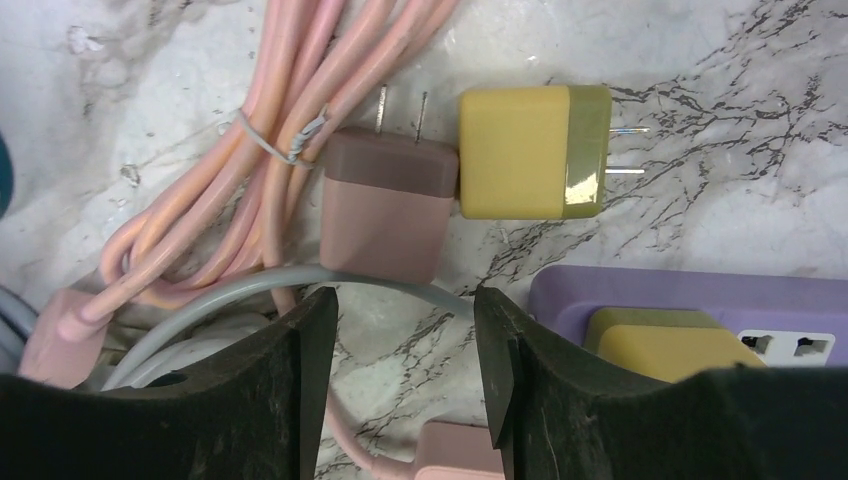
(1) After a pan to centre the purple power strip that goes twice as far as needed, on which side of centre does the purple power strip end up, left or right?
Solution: left
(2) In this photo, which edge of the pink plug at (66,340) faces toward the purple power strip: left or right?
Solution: right
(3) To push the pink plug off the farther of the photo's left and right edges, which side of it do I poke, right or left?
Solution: left
